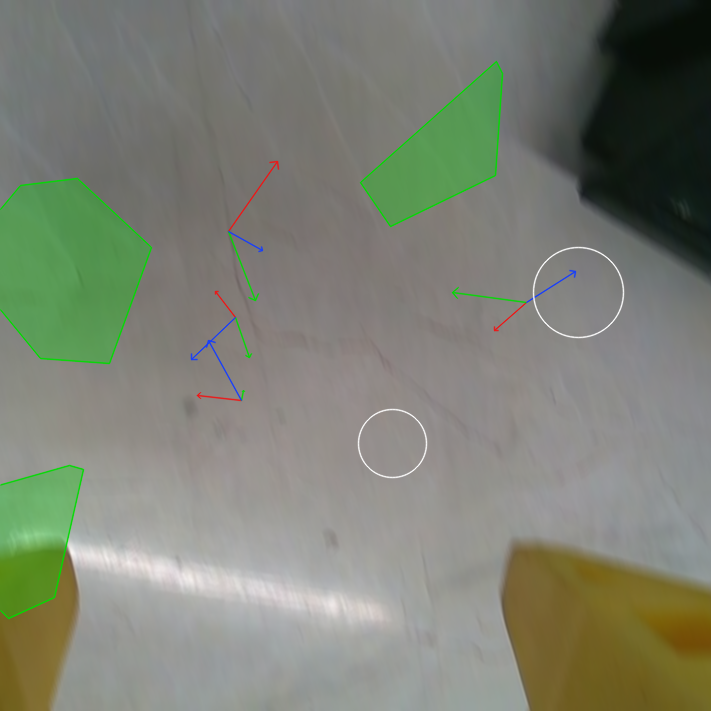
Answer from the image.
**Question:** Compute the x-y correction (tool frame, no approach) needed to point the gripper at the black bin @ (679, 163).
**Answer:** right 91 millimetres / up 54 millimetres

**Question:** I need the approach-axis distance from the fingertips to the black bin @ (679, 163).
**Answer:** ~72 millimetres

